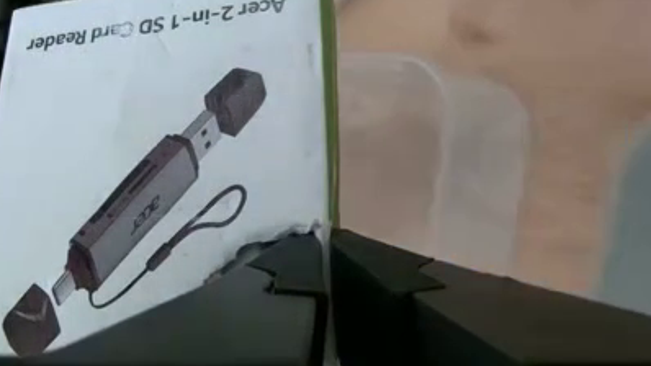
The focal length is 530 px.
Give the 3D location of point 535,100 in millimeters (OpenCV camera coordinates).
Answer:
(87, -35, 231)

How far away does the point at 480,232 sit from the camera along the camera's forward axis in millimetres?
255

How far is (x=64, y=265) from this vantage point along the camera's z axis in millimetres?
116

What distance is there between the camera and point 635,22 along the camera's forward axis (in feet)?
0.666

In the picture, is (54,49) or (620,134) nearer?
(54,49)

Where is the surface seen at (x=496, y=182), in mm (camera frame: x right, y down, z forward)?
(75, -1, 247)

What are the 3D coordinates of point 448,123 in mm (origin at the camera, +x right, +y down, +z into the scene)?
(58, -29, 260)

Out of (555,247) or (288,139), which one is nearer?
(288,139)

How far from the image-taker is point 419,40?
26.7 centimetres

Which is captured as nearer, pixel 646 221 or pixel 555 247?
pixel 646 221

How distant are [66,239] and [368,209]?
201 mm

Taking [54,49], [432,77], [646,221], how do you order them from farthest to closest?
[432,77] → [646,221] → [54,49]

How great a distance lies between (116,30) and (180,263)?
0.065 meters

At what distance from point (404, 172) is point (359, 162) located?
0.101 feet

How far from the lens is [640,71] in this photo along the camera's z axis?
8.03 inches

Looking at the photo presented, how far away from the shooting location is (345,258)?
8.5cm

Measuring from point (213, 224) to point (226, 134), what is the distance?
0.020 meters

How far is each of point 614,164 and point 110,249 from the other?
0.612 feet

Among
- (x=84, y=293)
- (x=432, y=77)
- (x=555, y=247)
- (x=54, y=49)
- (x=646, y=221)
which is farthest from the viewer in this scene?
(x=432, y=77)

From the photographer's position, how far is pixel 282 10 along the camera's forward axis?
0.122 m

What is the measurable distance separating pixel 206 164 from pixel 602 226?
0.169 meters

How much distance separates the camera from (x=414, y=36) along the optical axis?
26.8 centimetres

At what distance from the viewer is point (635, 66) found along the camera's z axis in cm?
20.5
